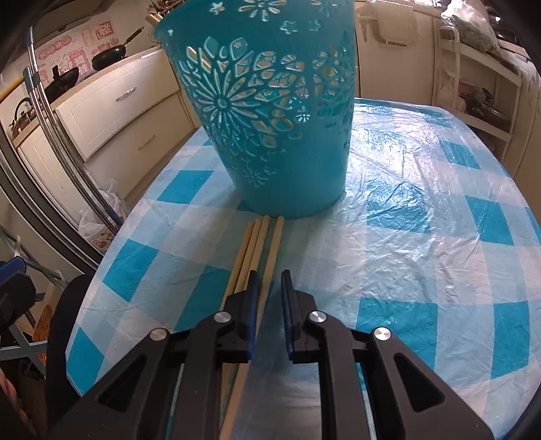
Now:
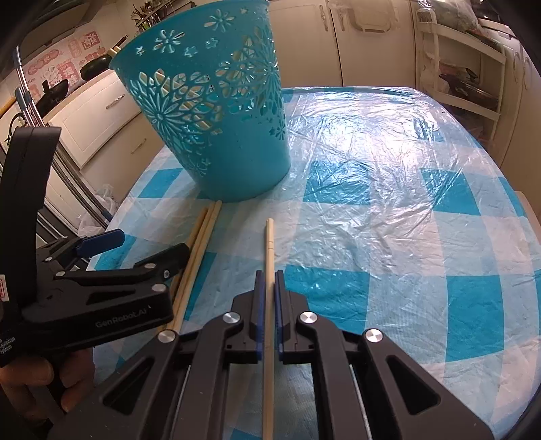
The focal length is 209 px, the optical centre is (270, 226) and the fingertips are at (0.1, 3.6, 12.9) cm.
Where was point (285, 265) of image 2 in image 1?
[359, 298]
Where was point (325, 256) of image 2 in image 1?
[397, 288]
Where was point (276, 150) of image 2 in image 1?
[342, 165]
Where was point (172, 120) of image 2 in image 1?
[239, 111]
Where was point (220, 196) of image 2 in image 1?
[271, 211]
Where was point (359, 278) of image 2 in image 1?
[429, 310]
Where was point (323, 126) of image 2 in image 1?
[369, 142]
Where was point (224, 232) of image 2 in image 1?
[282, 257]
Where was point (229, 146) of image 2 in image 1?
[303, 155]
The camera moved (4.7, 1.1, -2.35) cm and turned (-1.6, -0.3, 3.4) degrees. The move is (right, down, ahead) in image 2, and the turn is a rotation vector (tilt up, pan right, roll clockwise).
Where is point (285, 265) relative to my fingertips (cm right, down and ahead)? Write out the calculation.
Same point in image 1: (359, 298)
Lens distortion: too large to triangulate
Depth by eye: about 13.6 cm
Right of the camera = (x - centre x) * depth / focal length = (285 - 270) * 13.6 / 209 = 1.0 cm
Down from the camera = (y - centre y) * depth / focal length = (265 - 226) * 13.6 / 209 = 2.5 cm
Offset = (right, down, depth) - fingertips = (1.0, 2.5, 13.6) - (0.1, 3.6, 12.9) = (0.9, -1.1, 0.7) cm
Between the fingers? maybe
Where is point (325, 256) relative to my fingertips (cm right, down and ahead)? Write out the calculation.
Same point in image 1: (397, 288)
Lens distortion: too large to triangulate
Depth by eye: about 13.3 cm
Right of the camera = (x - centre x) * depth / focal length = (325 - 270) * 13.3 / 209 = 3.5 cm
Down from the camera = (y - centre y) * depth / focal length = (256 - 226) * 13.3 / 209 = 1.9 cm
Offset = (right, down, depth) - fingertips = (3.5, 1.9, 13.3) - (0.1, 3.6, 12.9) = (3.4, -1.7, 0.4) cm
Between the fingers? maybe
